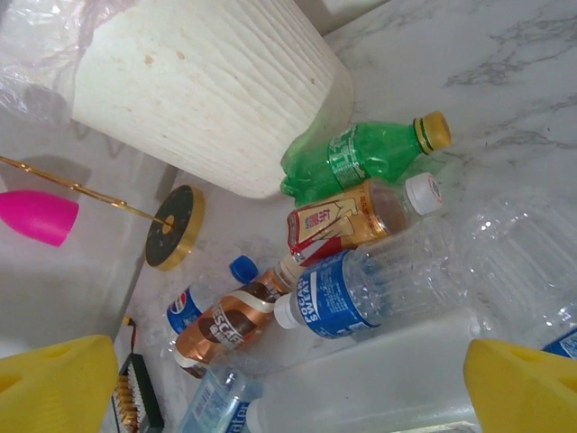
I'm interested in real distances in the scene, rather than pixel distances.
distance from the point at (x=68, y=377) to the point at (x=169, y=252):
51.6 cm.
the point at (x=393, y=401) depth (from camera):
20.4 cm.
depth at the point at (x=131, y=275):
73.7 cm.
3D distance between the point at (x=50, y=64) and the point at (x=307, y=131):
23.1 cm.
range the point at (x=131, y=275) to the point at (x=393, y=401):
65.9 cm.
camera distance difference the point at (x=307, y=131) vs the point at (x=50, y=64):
12.0 cm.
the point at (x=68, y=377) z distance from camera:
7.5 cm.
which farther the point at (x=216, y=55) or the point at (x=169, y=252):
The point at (x=169, y=252).
